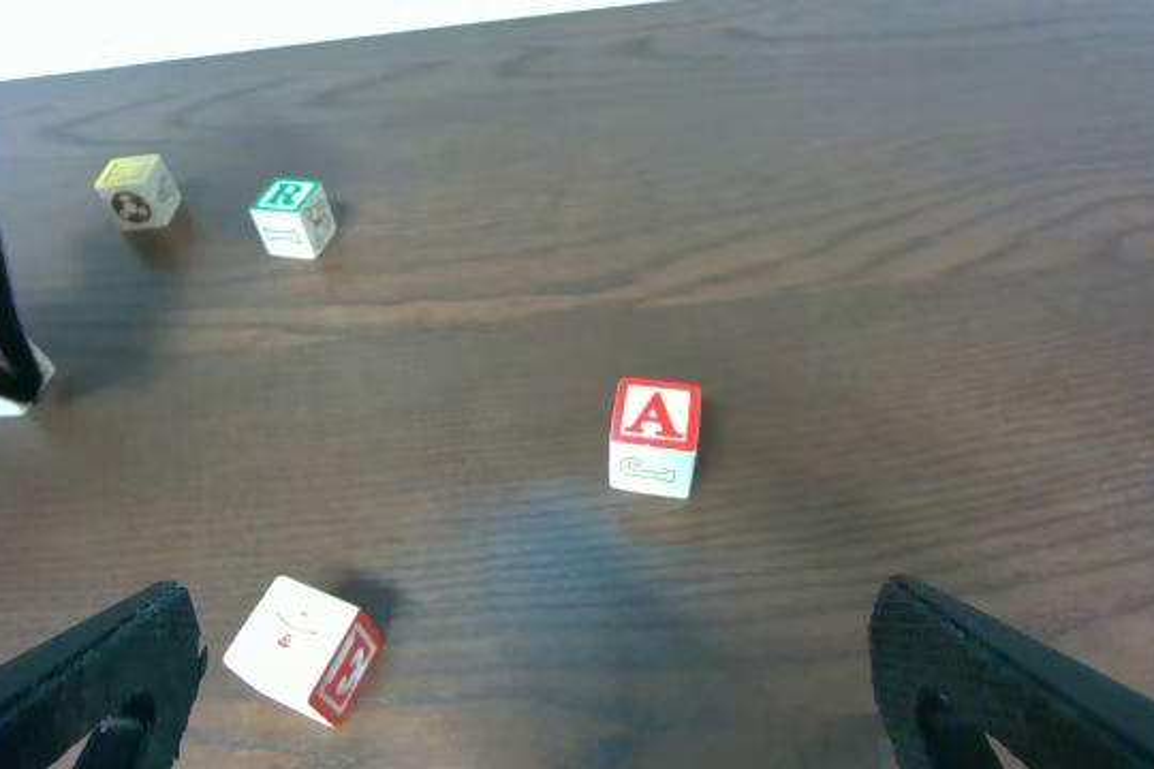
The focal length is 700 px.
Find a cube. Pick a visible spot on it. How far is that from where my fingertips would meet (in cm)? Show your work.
Where the fingertips would meet: pixel (522, 635), depth ≈ 9.5 cm
Cube: pixel (655, 417), depth ≈ 24.3 cm
Ahead = object depth - fingertip depth = 24.3 - 9.5 = 14.8 cm
Right of the fingertips ≈ 4.6 cm
Down from the fingertips ≈ -2.2 cm
Distance = sqrt(ahead^2 + right^2 + down^2) = sqrt(14.8^2 + 4.6^2 + (-2.2)^2) = 15.7 cm
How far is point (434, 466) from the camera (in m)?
0.274
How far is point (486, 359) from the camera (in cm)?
30.9
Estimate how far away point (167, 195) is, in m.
0.405
